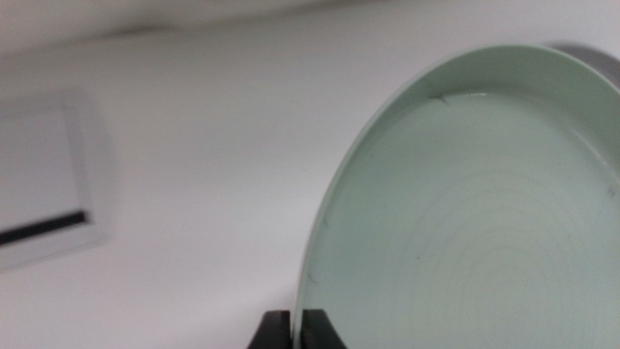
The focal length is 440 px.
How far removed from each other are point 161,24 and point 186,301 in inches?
8.87

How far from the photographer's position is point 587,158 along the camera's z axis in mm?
175

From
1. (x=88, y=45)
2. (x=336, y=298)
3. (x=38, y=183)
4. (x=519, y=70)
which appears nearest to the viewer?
(x=336, y=298)

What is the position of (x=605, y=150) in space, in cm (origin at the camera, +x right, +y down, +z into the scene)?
(11.9, -1.0, 17.6)

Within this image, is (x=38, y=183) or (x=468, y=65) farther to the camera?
(x=38, y=183)

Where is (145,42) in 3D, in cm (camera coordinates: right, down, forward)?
(-13.8, -11.2, 37.3)

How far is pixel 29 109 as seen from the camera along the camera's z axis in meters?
0.341

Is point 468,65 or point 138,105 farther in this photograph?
point 138,105

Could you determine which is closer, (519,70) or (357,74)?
(519,70)

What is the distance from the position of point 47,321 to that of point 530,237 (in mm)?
295

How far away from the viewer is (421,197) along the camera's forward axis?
0.485 feet

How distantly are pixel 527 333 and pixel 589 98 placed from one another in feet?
0.299

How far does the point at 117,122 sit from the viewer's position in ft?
1.145

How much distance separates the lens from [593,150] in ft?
0.578

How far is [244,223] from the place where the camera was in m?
0.337

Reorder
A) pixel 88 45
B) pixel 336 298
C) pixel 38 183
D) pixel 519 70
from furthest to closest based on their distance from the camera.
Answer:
pixel 88 45
pixel 38 183
pixel 519 70
pixel 336 298

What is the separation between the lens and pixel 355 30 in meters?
0.412

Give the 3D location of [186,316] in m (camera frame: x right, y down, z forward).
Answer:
(-0.086, 0.099, 0.307)

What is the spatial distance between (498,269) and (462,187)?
1.24 inches

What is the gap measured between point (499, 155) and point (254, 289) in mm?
215

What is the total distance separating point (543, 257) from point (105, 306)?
0.890 ft

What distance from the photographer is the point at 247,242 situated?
1.088 ft

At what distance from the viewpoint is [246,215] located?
0.339 meters
